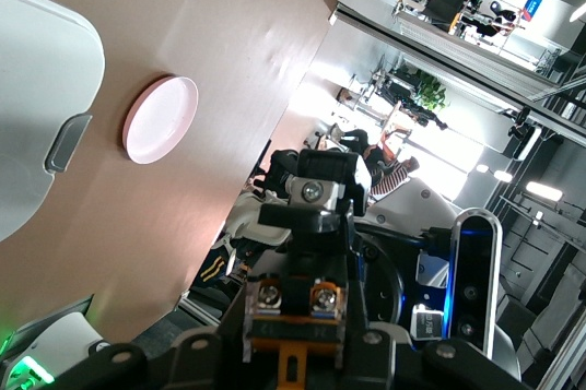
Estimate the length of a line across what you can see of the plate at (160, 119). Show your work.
Physical size ≈ 18.4 cm
Edges: (138, 162), (180, 77)
Size in the image = sqrt((180 - 138)^2 + (162 - 77)^2) = 95 px
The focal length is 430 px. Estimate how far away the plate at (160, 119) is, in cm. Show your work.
Depth = focal length * physical size / size in the image = 430 * 18.4 / 95 = 83.3 cm
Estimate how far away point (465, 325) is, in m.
0.27
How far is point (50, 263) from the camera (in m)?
0.75
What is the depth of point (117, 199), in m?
0.84
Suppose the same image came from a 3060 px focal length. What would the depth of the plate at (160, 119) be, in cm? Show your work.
Depth = focal length * physical size / size in the image = 3060 * 18.4 / 95 = 592.7 cm
